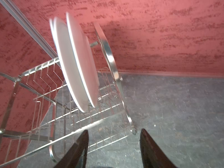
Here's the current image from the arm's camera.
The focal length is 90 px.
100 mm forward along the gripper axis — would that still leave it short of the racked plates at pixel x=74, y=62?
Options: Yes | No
No
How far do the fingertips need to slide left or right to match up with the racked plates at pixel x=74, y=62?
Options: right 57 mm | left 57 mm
left 57 mm
